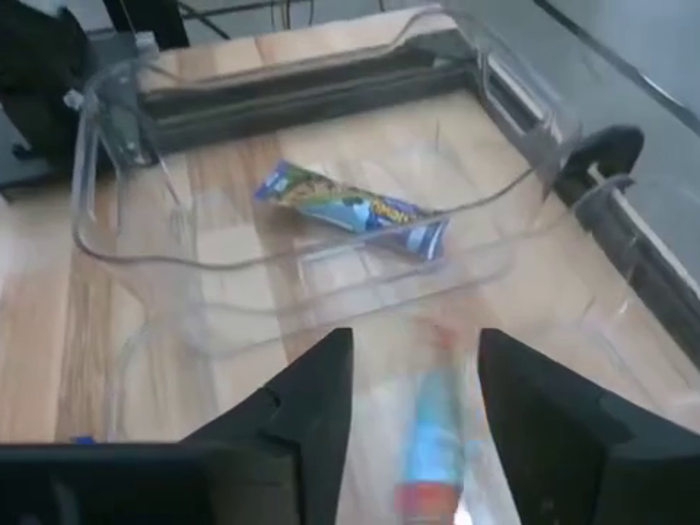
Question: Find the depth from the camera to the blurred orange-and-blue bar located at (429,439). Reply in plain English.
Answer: I'd estimate 24.8 cm.

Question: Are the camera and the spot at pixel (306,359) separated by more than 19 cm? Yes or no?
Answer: No

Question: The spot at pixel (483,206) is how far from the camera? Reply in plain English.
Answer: Close to 35.2 cm.

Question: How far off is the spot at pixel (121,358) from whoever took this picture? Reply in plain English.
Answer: Looks like 29.3 cm.

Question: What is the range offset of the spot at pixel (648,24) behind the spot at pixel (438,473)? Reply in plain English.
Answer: Just about 205.2 cm.

